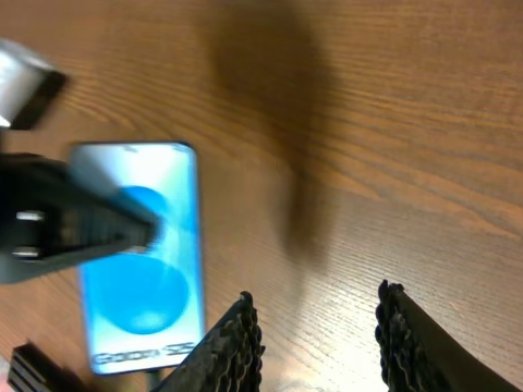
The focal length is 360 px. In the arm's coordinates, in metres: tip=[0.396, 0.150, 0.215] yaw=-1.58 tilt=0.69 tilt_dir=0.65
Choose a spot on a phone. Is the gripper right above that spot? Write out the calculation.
Phone: pixel (143, 304)
Spot straight below the gripper: (426, 261)
Offset right in the picture ≈ -0.159 m
Offset up in the picture ≈ -0.025 m
Picture right, in the arm's axes = (cos(yaw), sin(yaw)) = (cos(-1.58), sin(-1.58)) = (-0.009, -1.000)
Picture up, in the arm's axes = (-sin(yaw), cos(yaw)) = (1.000, -0.009)
Move = offset right × picture right + offset up × picture up = -0.159 × (-0.009, -1.000) + (-0.025) × (1.000, -0.009) = (-0.024, 0.159) m
Goal = tip + move = (0.396, 0.150) + (-0.024, 0.159) = (0.372, 0.309) m
Length of the move = √((-0.024)² + 0.159²) = 0.161 m
Lined up (within 0.02 m)? 0.161 ≥ 0.02, so no
